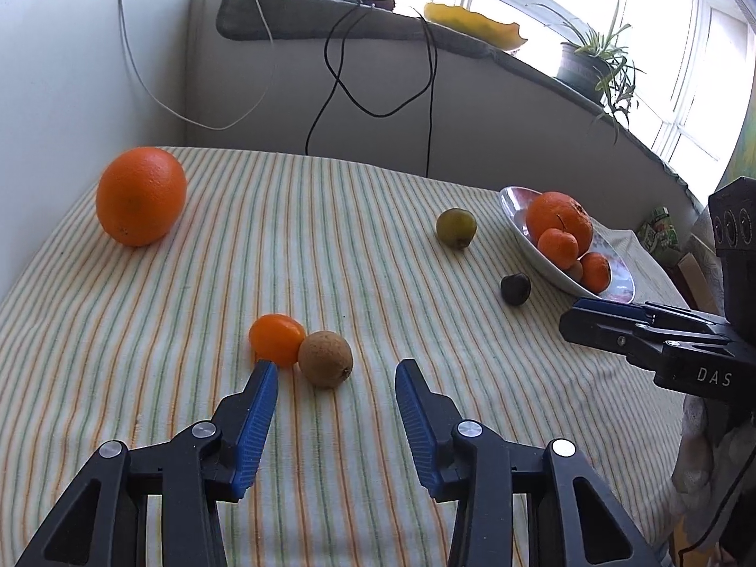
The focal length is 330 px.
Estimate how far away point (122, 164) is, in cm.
16.1
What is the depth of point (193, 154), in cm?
29.3
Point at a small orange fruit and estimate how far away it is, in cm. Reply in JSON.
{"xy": [142, 189], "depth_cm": 16.5}
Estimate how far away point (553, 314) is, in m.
0.221
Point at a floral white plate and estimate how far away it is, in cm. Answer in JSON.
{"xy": [515, 198], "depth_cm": 30.3}
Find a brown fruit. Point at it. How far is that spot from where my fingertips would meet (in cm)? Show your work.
Where the fingertips would meet: pixel (336, 369), depth ≈ 13.1 cm
Brown fruit: pixel (324, 353), depth ≈ 13.8 cm
Forward = object depth − fingertip depth = 13.8 − 13.1 = 0.7 cm
Right of the fingertips ≈ -0.5 cm
Down from the fingertips ≈ -0.5 cm
Total distance = √(forward² + right² + down²) = √(0.7² + (-0.5)² + (-0.5)²) = 1.0 cm
